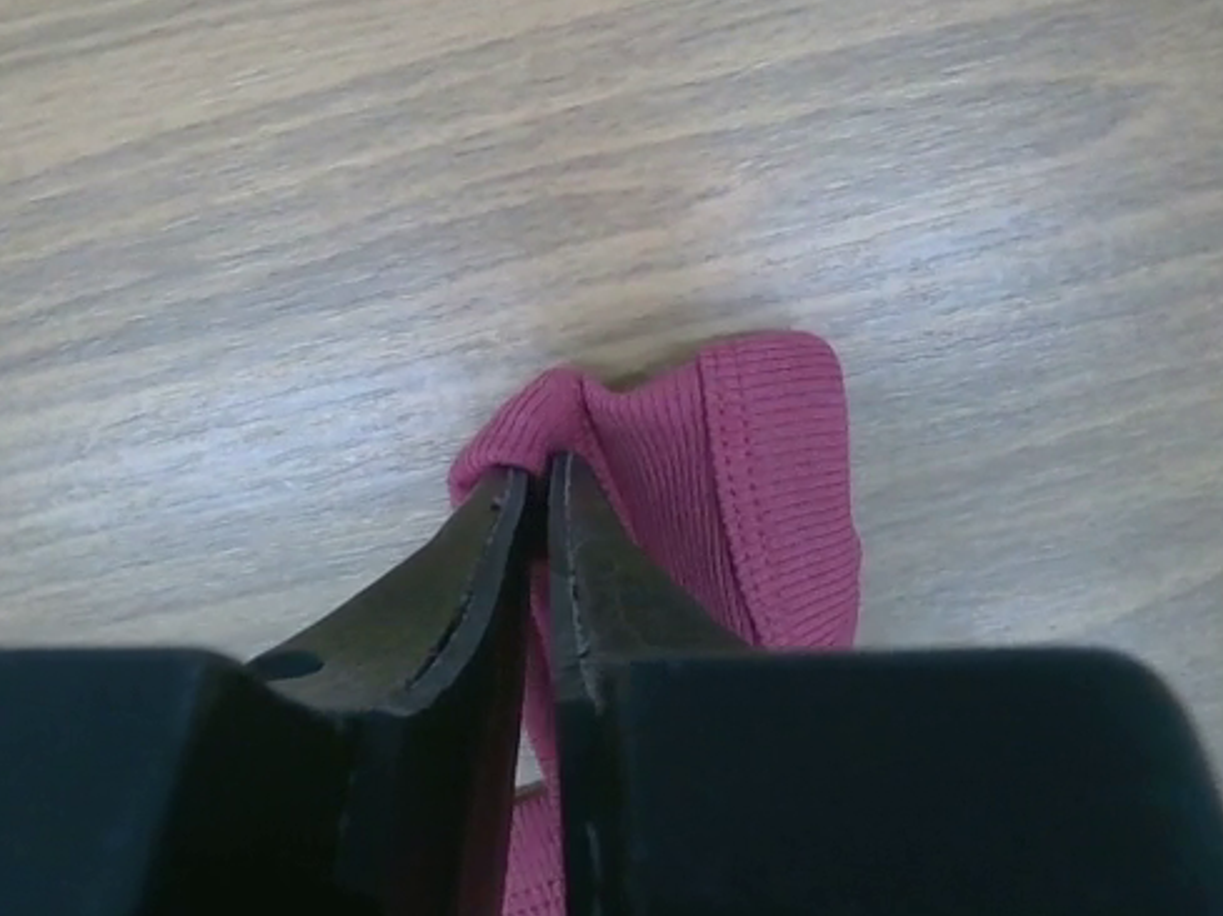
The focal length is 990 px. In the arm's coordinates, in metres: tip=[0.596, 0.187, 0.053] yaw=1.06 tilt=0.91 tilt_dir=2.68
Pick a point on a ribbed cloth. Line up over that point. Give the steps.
Ribbed cloth: at (716, 459)
Where the gripper would land: (547, 473)
Gap right in the image ≈ 0.026 m
Gap up in the image ≈ 0.003 m
Image right, in the arm's axes = (cos(yaw), sin(yaw)) = (cos(1.06), sin(1.06)) = (0.489, 0.872)
Image up, in the arm's axes = (-sin(yaw), cos(yaw)) = (-0.872, 0.489)
Move = gap right * image right + gap up * image up = 0.026 * (0.489, 0.872) + 0.003 * (-0.872, 0.489) = (0.010, 0.024) m
New position = tip + move = (0.596, 0.187) + (0.010, 0.024) = (0.606, 0.211) m
Distance to move = sqrt(0.010^2 + 0.024^2) = 0.026 m
Already lined up (within 0.02 m)? 0.026 >= 0.02, so no
